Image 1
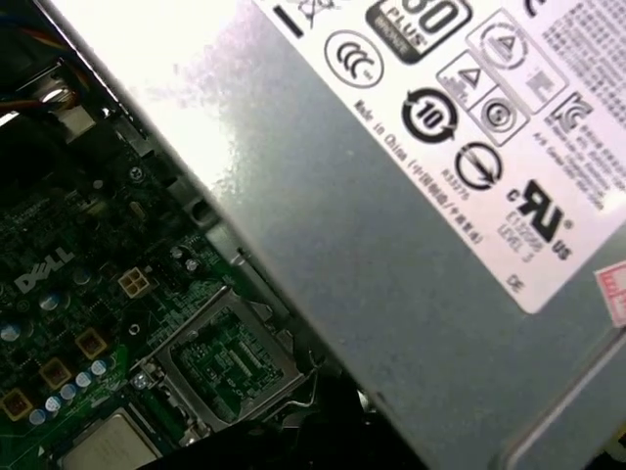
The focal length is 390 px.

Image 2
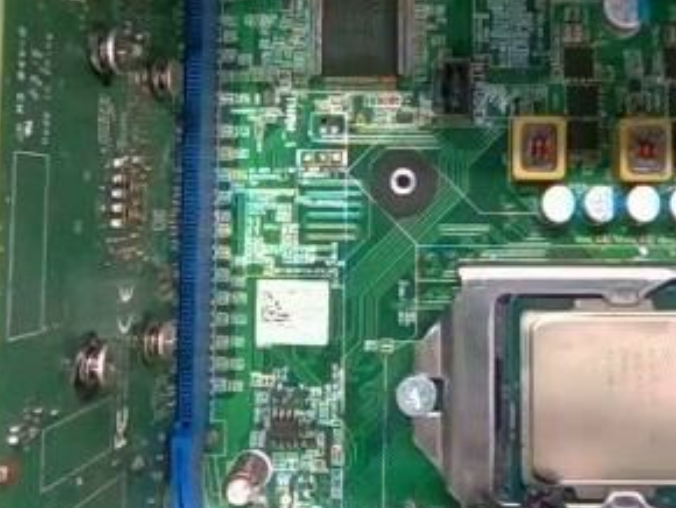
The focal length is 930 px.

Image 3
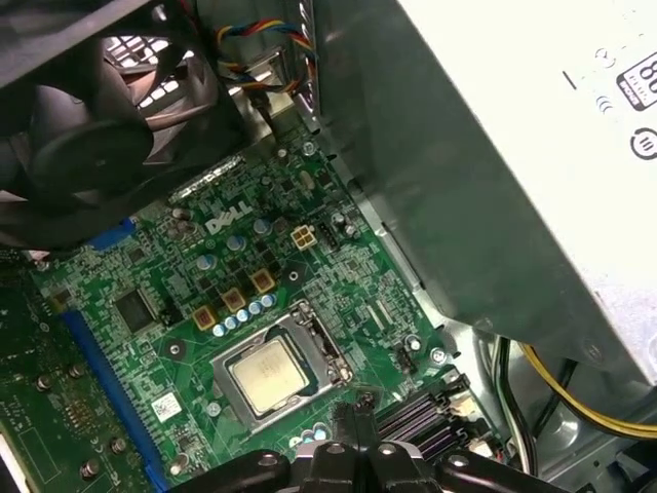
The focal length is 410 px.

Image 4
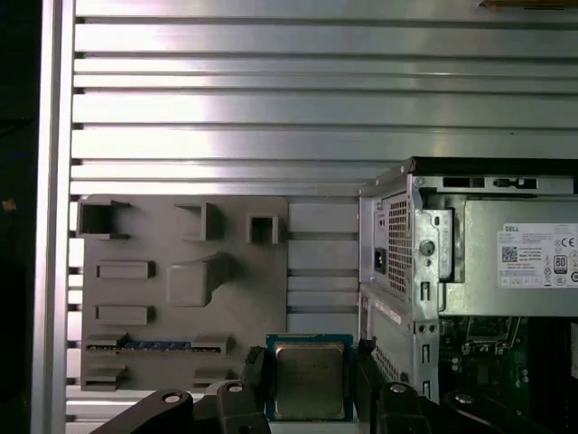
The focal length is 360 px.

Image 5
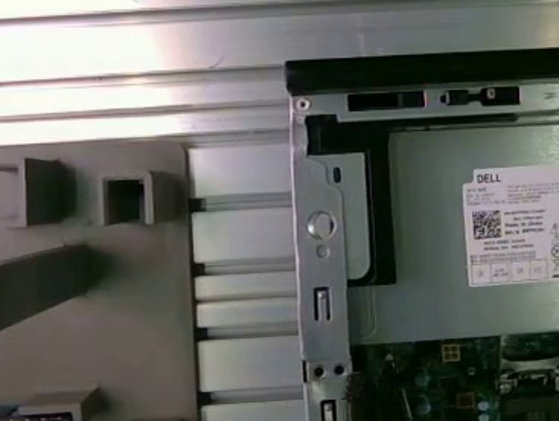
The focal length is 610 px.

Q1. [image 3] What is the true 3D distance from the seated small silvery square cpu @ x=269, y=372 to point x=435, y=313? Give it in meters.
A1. 0.097 metres

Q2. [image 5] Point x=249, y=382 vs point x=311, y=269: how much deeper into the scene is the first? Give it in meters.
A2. 0.179 metres

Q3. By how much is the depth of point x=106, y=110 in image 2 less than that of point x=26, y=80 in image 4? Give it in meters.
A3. 1.132 metres

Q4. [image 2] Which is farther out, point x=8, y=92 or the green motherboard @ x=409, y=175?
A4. the green motherboard @ x=409, y=175

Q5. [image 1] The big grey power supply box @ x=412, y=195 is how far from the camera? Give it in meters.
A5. 0.044 metres

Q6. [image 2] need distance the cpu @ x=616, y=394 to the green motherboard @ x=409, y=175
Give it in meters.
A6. 0.053 metres

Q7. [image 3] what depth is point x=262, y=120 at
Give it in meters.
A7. 0.197 metres

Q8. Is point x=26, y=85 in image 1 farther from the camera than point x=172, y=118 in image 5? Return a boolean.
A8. false

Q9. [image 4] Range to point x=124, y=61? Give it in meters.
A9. 0.396 metres

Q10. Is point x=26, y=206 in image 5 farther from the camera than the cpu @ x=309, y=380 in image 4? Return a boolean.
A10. true

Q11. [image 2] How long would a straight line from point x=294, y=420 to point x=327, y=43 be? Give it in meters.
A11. 0.068 metres

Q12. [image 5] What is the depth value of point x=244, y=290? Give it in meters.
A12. 0.384 metres

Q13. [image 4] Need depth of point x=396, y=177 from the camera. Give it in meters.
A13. 0.250 metres

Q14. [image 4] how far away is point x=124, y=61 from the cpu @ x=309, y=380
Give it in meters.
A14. 0.398 metres

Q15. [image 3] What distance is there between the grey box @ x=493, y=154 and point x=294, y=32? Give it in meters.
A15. 0.102 metres

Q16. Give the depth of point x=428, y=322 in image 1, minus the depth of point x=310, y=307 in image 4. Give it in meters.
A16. -0.349 metres

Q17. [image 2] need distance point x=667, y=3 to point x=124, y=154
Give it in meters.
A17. 0.099 metres

